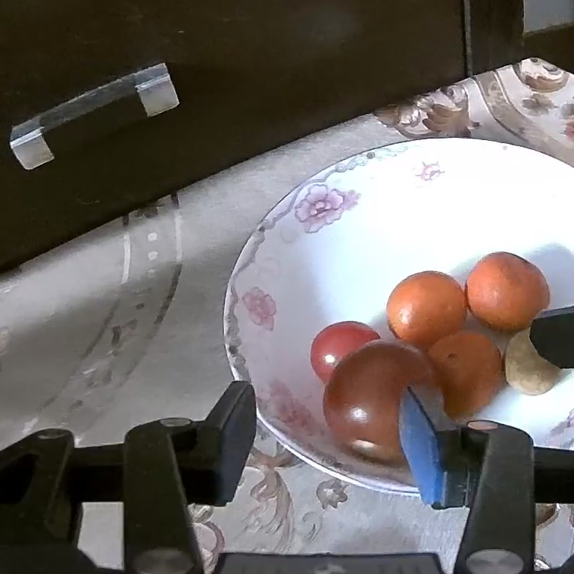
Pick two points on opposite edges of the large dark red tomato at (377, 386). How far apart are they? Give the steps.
True size: about 4.0 cm
Opposite edges: (352, 448), (397, 341)
Size in the image = sqrt((397 - 352)^2 + (448 - 341)^2) = 116 px
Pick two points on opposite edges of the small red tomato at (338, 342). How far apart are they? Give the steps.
True size: about 2.6 cm
Opposite edges: (311, 365), (363, 323)
Size in the image = sqrt((363 - 311)^2 + (365 - 323)^2) = 67 px
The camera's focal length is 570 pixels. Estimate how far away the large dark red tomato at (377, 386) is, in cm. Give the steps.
Distance = focal length * true size / size in the image = 570 * 4.0 / 116 = 19.7 cm
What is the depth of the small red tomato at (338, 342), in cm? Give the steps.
Distance = focal length * true size / size in the image = 570 * 2.6 / 67 = 22.1 cm
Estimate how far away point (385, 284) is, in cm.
26.5
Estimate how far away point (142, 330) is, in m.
0.279
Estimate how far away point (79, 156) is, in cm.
28.6
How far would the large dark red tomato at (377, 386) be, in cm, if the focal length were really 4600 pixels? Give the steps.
Distance = focal length * true size / size in the image = 4600 * 4.0 / 116 = 158.6 cm
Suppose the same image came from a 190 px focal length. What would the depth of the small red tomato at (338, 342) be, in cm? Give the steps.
Distance = focal length * true size / size in the image = 190 * 2.6 / 67 = 7.4 cm
